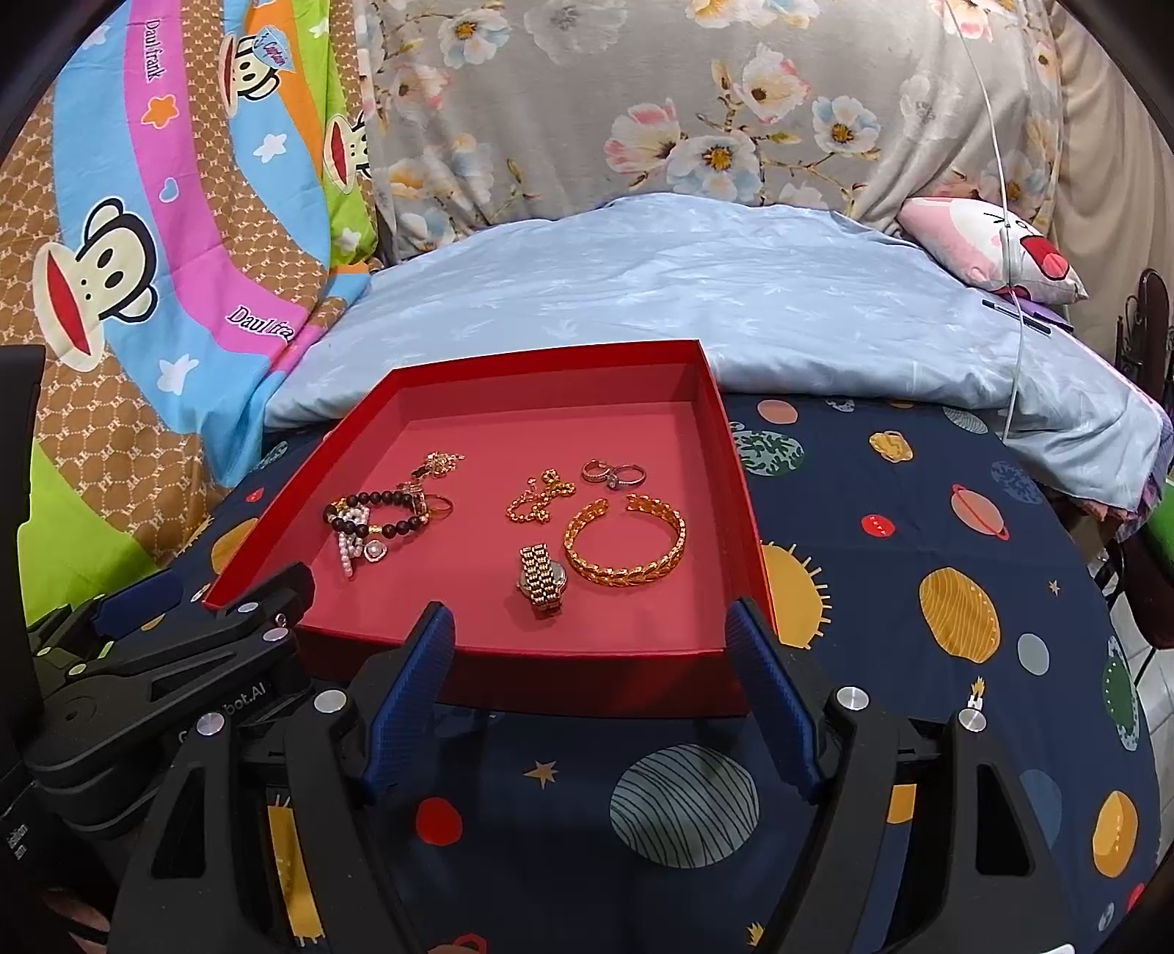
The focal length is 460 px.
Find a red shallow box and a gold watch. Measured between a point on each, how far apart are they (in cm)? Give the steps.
Red shallow box: pixel (650, 422), depth ≈ 31.1 cm
Gold watch: pixel (544, 577), depth ≈ 19.2 cm
Difference across the image ≈ 10.5 cm
Depth difference = 31.1 - 19.2 = 11.9 cm
Distance = √(difference across the image² + depth difference²) = √(10.5² + 11.9²) = 15.9 cm
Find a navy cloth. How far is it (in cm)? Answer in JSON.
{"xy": [523, 833], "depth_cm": 12.2}
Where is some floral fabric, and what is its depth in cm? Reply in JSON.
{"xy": [503, 111], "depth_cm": 73.9}
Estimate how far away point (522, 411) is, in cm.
34.3
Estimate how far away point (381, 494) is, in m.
0.272
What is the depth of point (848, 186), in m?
0.753
